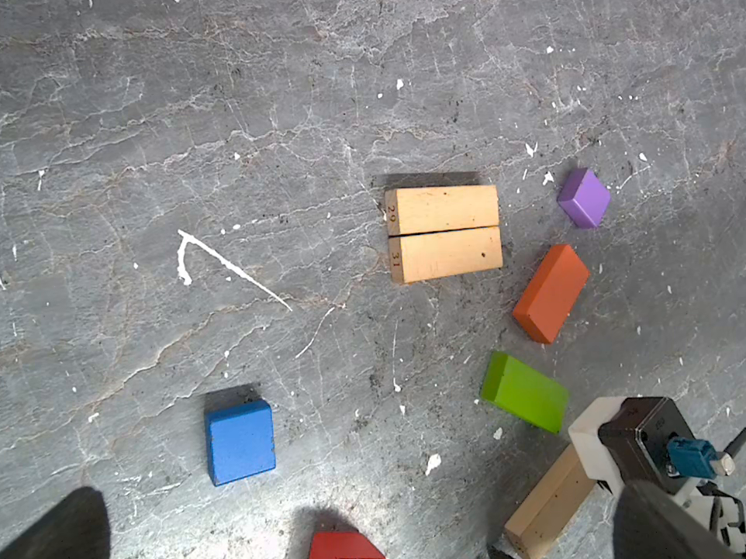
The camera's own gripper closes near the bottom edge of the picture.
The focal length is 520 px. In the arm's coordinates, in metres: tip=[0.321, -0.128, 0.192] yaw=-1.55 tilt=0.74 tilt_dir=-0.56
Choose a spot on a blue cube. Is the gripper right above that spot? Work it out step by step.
Blue cube: pixel (242, 431)
Spot straight below the gripper: (192, 378)
Offset right in the image ≈ 0.023 m
Offset up in the image ≈ -0.022 m
Image right, in the arm's axes = (cos(yaw), sin(yaw)) = (cos(-1.55), sin(-1.55)) = (0.021, -1.000)
Image up, in the arm's axes = (-sin(yaw), cos(yaw)) = (1.000, 0.021)
Move = offset right × image right + offset up × image up = 0.023 × (0.021, -1.000) + (-0.022) × (1.000, 0.021) = (-0.022, -0.023) m
Goal = tip + move = (0.321, -0.128) + (-0.022, -0.023) = (0.299, -0.151) m
Length of the move = √((-0.022)² + (-0.023)²) = 0.032 m
Lined up (within 0.02 m)? 0.032 ≥ 0.02, so no
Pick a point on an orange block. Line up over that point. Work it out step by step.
Orange block: pixel (552, 292)
Spot straight below the gripper: (192, 378)
Offset right in the image ≈ 0.231 m
Offset up in the image ≈ 0.039 m
Image right, in the arm's axes = (cos(yaw), sin(yaw)) = (cos(-1.55), sin(-1.55)) = (0.021, -1.000)
Image up, in the arm's axes = (-sin(yaw), cos(yaw)) = (1.000, 0.021)
Move = offset right × image right + offset up × image up = 0.231 × (0.021, -1.000) + 0.039 × (1.000, 0.021) = (0.044, -0.230) m
Goal = tip + move = (0.321, -0.128) + (0.044, -0.230) = (0.365, -0.358) m
Length of the move = √(0.044² + (-0.230)²) = 0.234 m
Lined up already (within 0.02 m)? 0.234 ≥ 0.02, so no
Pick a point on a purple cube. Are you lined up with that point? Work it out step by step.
Purple cube: pixel (583, 198)
Spot straight below the gripper: (192, 378)
Offset right in the image ≈ 0.261 m
Offset up in the image ≈ 0.101 m
Image right, in the arm's axes = (cos(yaw), sin(yaw)) = (cos(-1.55), sin(-1.55)) = (0.021, -1.000)
Image up, in the arm's axes = (-sin(yaw), cos(yaw)) = (1.000, 0.021)
Move = offset right × image right + offset up × image up = 0.261 × (0.021, -1.000) + 0.101 × (1.000, 0.021) = (0.106, -0.259) m
Goal = tip + move = (0.321, -0.128) + (0.106, -0.259) = (0.427, -0.387) m
Length of the move = √(0.106² + (-0.259)²) = 0.280 m
Lined up (within 0.02 m)? 0.280 ≥ 0.02, so no
